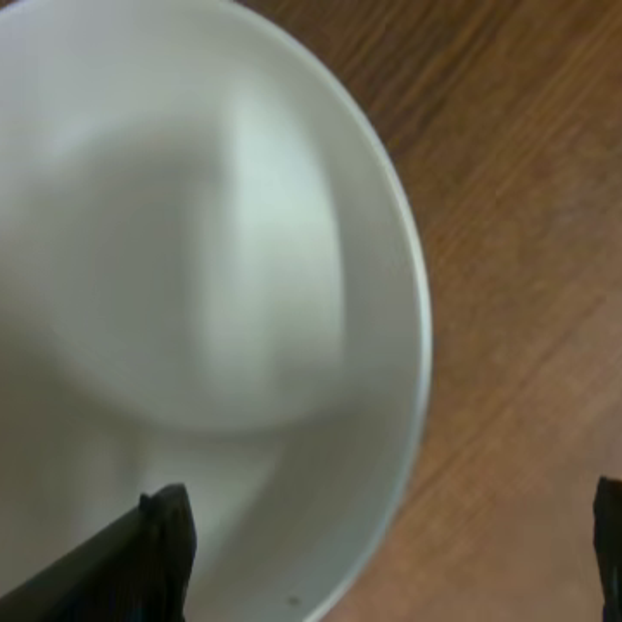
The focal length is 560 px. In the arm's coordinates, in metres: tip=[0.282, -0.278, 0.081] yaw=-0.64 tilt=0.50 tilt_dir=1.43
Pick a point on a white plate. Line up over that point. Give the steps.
White plate: at (133, 311)
Going straight down, the gripper lands at: (452, 417)
Offset right in the image ≈ -0.123 m
Offset up in the image ≈ 0.034 m
Image right, in the arm's axes = (cos(yaw), sin(yaw)) = (cos(-0.64), sin(-0.64)) = (0.802, -0.597)
Image up, in the arm's axes = (-sin(yaw), cos(yaw)) = (0.597, 0.802)
Move = offset right × image right + offset up × image up = -0.123 × (0.802, -0.597) + 0.034 × (0.597, 0.802) = (-0.078, 0.101) m
New position = tip + move = (0.282, -0.278) + (-0.078, 0.101) = (0.204, -0.177) m
Distance to move = √((-0.078)² + 0.101²) = 0.128 m
Already lined up (within 0.02 m)? 0.128 ≥ 0.02, so no
